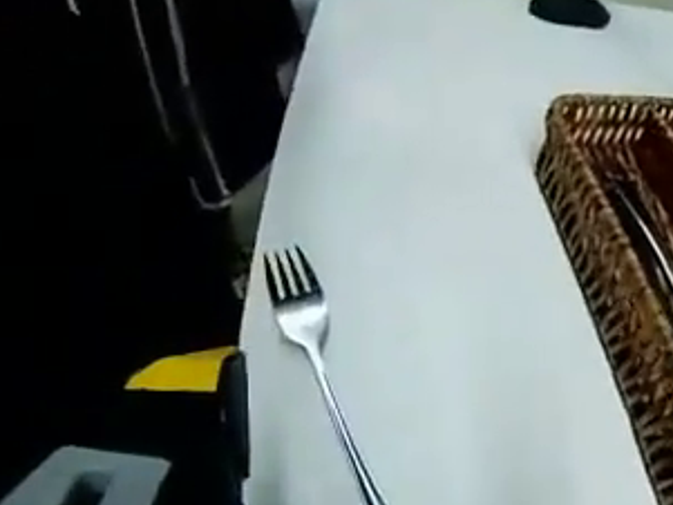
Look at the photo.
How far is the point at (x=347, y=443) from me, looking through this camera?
around 0.201 metres
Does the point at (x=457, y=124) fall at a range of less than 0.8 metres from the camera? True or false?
true
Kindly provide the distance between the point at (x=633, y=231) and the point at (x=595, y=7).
around 0.358 metres
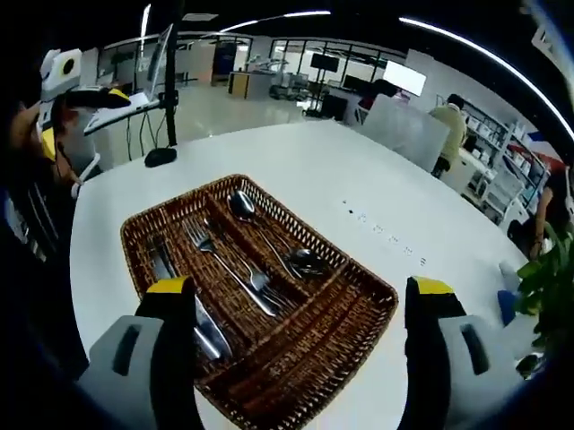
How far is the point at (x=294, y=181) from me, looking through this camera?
around 0.454 metres
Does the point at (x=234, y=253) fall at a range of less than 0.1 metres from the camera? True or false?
false
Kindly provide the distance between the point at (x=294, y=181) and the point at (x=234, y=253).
around 0.240 metres
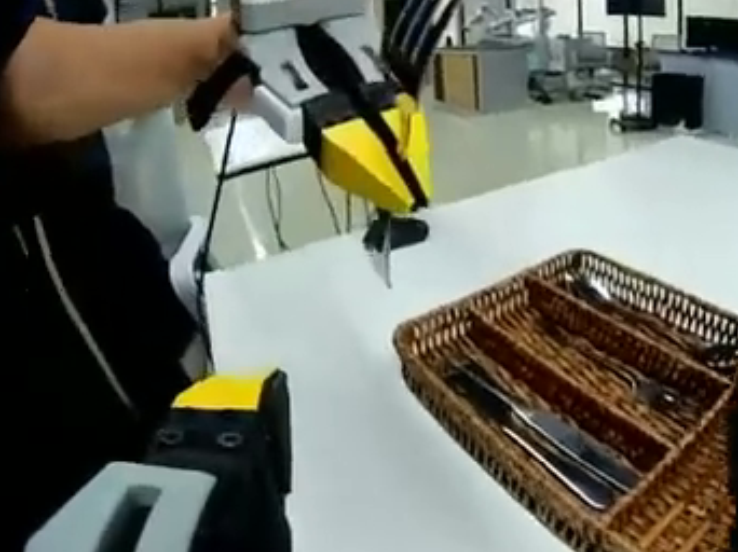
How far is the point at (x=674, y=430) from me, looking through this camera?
around 0.292 metres
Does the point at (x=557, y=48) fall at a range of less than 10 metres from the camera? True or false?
true
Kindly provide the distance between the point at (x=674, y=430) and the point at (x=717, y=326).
around 0.126 metres
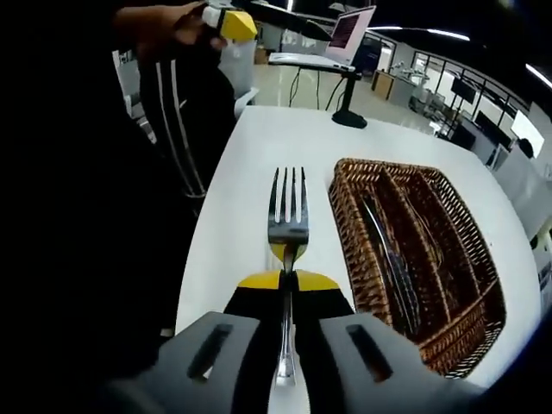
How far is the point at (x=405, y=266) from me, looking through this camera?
around 0.182 metres
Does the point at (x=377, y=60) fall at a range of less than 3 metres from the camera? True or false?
false
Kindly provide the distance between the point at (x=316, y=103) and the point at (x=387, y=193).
around 3.239 metres
